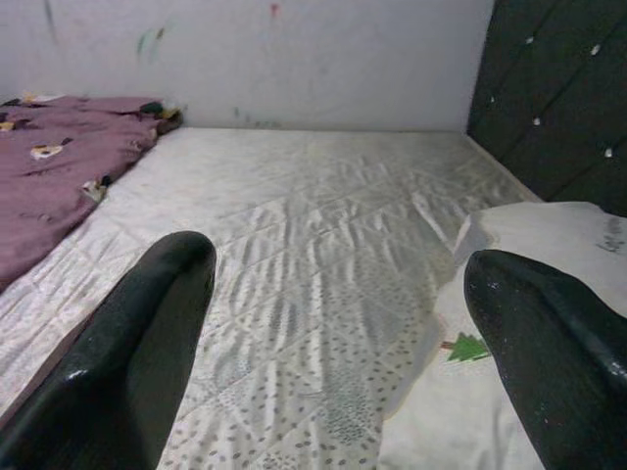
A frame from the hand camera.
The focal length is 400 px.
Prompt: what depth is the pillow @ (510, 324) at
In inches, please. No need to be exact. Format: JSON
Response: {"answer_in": 3}

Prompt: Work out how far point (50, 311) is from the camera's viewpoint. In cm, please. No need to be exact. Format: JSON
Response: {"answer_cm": 62}

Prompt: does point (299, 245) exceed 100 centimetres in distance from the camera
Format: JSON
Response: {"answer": false}

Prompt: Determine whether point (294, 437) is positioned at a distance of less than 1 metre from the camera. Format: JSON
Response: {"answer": true}

